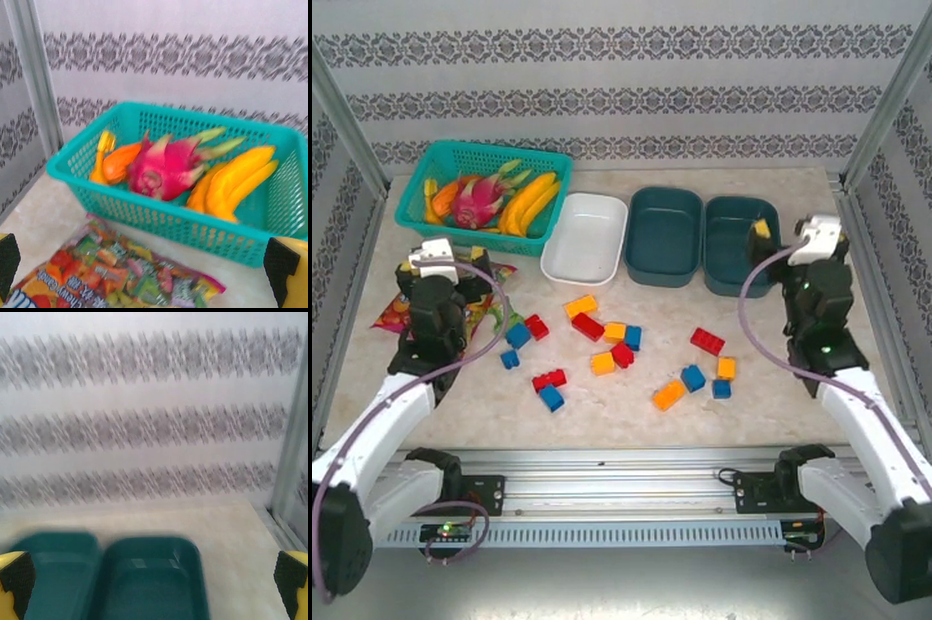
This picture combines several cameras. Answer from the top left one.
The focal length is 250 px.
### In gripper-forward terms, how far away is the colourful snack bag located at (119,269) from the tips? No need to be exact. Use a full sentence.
Projected onto the approach axis, the distance from the fingertips to the colourful snack bag located at (119,269) comes to 132 mm.

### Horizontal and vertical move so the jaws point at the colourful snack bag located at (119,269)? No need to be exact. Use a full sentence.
The sideways and vertical offset from the gripper's axis to the colourful snack bag located at (119,269) is 25 mm left and 172 mm down.

